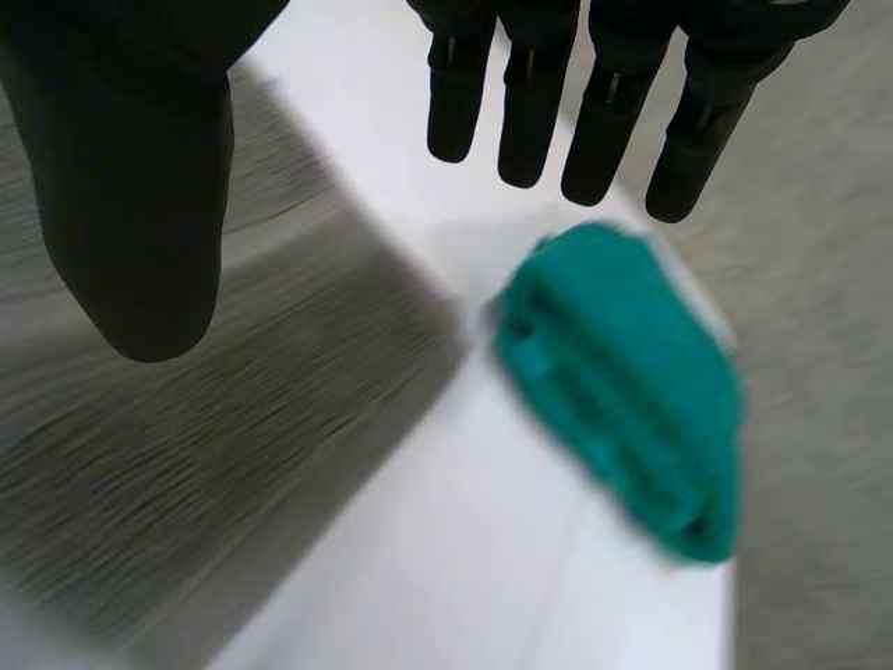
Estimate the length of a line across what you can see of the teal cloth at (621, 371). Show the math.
Physical span ≈ 17.6 cm
Endpoints: (536, 249), (735, 534)
Span in the image = sqrt((735 - 536)^2 + (534 - 249)^2) = 348 px
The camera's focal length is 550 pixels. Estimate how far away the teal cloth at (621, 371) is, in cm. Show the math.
Depth = focal length * physical span / span in the image = 550 * 17.6 / 348 = 27.8 cm
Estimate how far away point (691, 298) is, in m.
0.610
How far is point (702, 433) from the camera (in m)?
0.274
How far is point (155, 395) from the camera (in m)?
0.175
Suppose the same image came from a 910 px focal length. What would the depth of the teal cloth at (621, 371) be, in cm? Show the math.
Depth = focal length * physical span / span in the image = 910 * 17.6 / 348 = 46.0 cm
